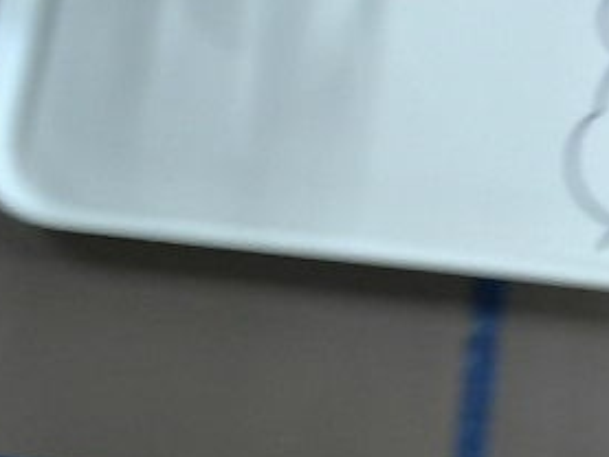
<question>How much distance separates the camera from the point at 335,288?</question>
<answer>12.1 inches</answer>
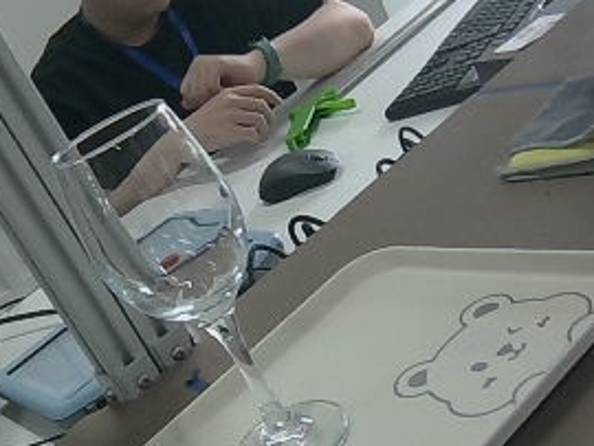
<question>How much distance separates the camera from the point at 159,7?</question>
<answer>64.9 inches</answer>
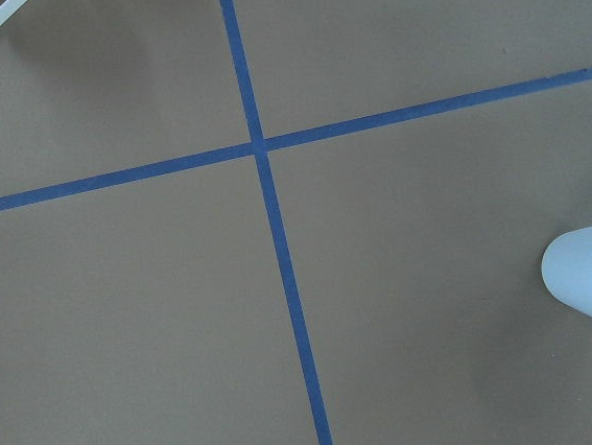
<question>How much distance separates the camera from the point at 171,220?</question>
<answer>14.6 inches</answer>
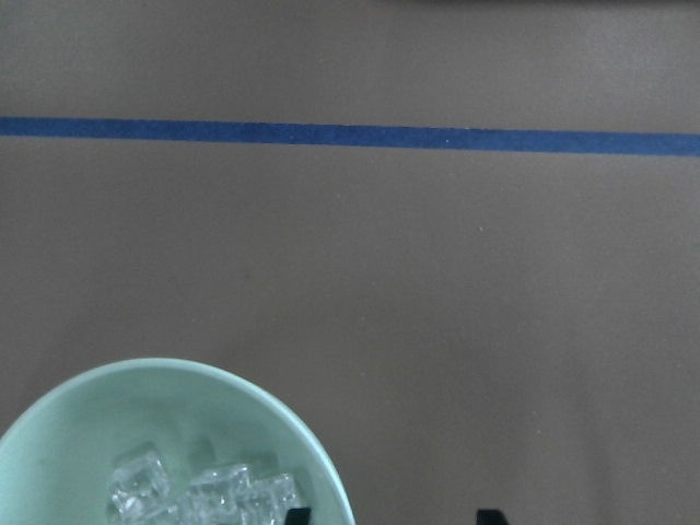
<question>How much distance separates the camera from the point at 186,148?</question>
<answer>9.4 inches</answer>
